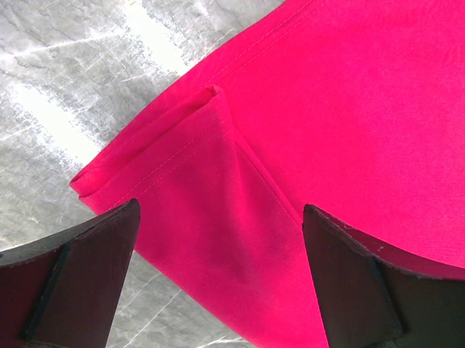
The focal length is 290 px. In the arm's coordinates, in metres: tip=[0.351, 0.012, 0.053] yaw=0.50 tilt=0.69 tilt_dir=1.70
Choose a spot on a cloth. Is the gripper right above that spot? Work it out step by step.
Cloth: pixel (330, 106)
Spot straight below the gripper: (205, 188)
Offset right in the image ~ 0.087 m
Offset up in the image ~ 0.053 m
Image right, in the arm's axes = (cos(yaw), sin(yaw)) = (cos(0.50), sin(0.50)) = (0.878, 0.479)
Image up, in the arm's axes = (-sin(yaw), cos(yaw)) = (-0.479, 0.878)
Move = offset right * image right + offset up * image up = 0.087 * (0.878, 0.479) + 0.053 * (-0.479, 0.878) = (0.051, 0.088) m
New position = tip + move = (0.351, 0.012) + (0.051, 0.088) = (0.402, 0.100) m
Distance to move = sqrt(0.051**2 + 0.088**2) = 0.102 m
Lined up (within 0.02 m)? 0.102 >= 0.02, so no
